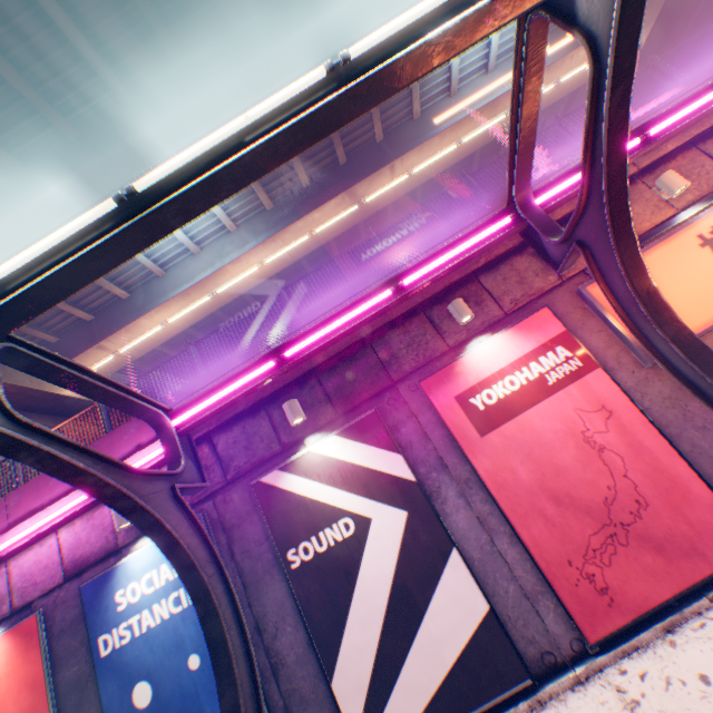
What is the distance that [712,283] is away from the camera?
5.76m

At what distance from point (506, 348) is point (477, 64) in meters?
14.3

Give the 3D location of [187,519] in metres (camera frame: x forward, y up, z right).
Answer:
(5.23, -2.39, -2.47)

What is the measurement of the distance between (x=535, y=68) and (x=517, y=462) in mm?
5384

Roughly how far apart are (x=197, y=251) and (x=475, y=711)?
1572 cm

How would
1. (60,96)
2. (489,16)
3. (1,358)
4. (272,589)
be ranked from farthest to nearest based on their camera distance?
(60,96)
(272,589)
(1,358)
(489,16)

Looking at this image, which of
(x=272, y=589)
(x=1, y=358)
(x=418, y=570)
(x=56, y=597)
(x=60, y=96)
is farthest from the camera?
(x=60, y=96)

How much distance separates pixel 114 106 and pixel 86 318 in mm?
8459

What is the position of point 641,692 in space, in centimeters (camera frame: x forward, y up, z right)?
(408, -385, 326)

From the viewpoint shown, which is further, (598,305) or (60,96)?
(60,96)

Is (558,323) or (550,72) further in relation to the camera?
(550,72)

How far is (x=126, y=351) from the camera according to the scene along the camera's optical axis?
15.6 metres

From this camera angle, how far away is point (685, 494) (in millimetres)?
5105

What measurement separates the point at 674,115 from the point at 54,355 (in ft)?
33.6

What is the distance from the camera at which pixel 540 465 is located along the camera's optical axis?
5594 mm

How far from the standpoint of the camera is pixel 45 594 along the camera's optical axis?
22.2 ft

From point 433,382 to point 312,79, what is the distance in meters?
4.64

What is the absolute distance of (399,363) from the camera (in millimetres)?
6680

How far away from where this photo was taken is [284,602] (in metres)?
5.88

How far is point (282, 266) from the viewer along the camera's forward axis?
1608 cm

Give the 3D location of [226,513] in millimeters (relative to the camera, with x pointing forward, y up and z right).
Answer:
(6523, -2864, -2375)

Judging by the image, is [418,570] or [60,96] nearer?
[418,570]

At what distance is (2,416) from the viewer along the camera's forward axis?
3.62 meters
